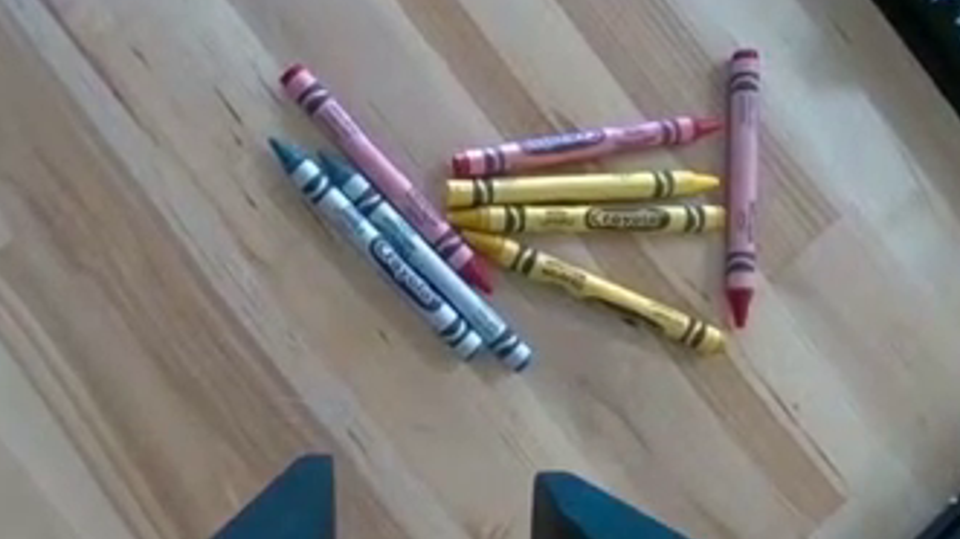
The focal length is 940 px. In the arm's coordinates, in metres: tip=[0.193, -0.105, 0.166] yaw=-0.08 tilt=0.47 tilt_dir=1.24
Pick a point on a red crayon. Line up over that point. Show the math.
Red crayon: pixel (305, 91)
Spot straight below the gripper: (329, 461)
Error right in the image ~ -0.009 m
Error up in the image ~ 0.113 m
Image right, in the arm's axes = (cos(yaw), sin(yaw)) = (cos(-0.08), sin(-0.08)) = (0.997, -0.080)
Image up, in the arm's axes = (-sin(yaw), cos(yaw)) = (0.080, 0.997)
Move = error right * image right + error up * image up = -0.009 * (0.997, -0.080) + 0.113 * (0.080, 0.997) = (0.000, 0.113) m
Target = tip + move = (0.193, -0.105) + (0.000, 0.113) = (0.193, 0.008) m
Length of the move = sqrt(0.000**2 + 0.113**2) = 0.113 m
Lined up to begin with (within 0.02 m)? 0.113 >= 0.02, so no
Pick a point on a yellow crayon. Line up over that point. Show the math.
Yellow crayon: pixel (691, 331)
Spot straight below the gripper: (329, 461)
Error right in the image ~ 0.116 m
Error up in the image ~ 0.042 m
Image right, in the arm's axes = (cos(yaw), sin(yaw)) = (cos(-0.08), sin(-0.08)) = (0.997, -0.080)
Image up, in the arm's axes = (-sin(yaw), cos(yaw)) = (0.080, 0.997)
Move = error right * image right + error up * image up = 0.116 * (0.997, -0.080) + 0.042 * (0.080, 0.997) = (0.119, 0.033) m
Target = tip + move = (0.193, -0.105) + (0.119, 0.033) = (0.312, -0.072) m
Length of the move = sqrt(0.119**2 + 0.033**2) = 0.123 m
Lined up to begin with (within 0.02 m)? 0.123 >= 0.02, so no
